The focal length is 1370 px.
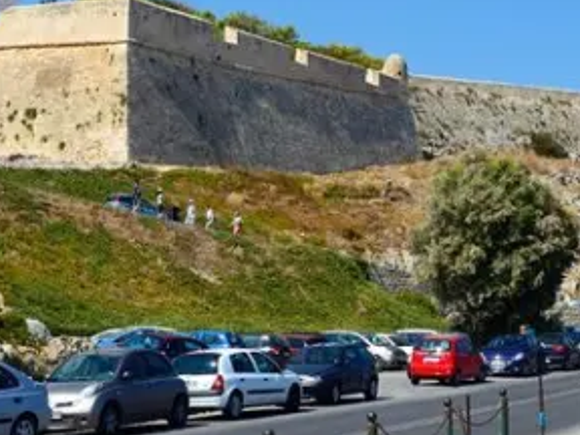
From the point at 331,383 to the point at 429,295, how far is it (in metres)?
26.7

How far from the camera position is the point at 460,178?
51800 millimetres

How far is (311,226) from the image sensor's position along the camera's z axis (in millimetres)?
58386

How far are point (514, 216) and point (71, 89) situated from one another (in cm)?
2167

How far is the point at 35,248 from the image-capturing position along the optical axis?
42.3m

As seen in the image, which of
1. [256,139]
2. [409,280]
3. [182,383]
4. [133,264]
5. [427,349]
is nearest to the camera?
[182,383]

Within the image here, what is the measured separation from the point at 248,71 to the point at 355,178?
7.68 m

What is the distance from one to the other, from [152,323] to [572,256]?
2002 centimetres

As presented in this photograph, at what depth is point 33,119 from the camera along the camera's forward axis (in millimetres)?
61685

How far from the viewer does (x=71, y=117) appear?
6070cm

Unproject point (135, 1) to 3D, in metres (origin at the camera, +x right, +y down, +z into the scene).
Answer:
(-6.87, -9.71, 61.70)

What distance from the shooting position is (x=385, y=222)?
62.0m

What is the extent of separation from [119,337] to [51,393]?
8.40m

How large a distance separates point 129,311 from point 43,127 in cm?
2316

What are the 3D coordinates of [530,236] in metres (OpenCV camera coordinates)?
(9.03, 0.74, 50.90)

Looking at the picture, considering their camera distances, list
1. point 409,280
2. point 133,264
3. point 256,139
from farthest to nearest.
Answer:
1. point 256,139
2. point 409,280
3. point 133,264

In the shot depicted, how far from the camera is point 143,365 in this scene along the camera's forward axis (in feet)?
79.6

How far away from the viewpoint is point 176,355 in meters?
29.8

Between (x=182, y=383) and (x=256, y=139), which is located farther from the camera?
(x=256, y=139)

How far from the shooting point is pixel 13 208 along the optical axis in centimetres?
4505

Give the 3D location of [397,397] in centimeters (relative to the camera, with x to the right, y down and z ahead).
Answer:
(251, 416, 3189)

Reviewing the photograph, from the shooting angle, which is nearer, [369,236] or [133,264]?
[133,264]

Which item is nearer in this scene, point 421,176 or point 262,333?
point 262,333
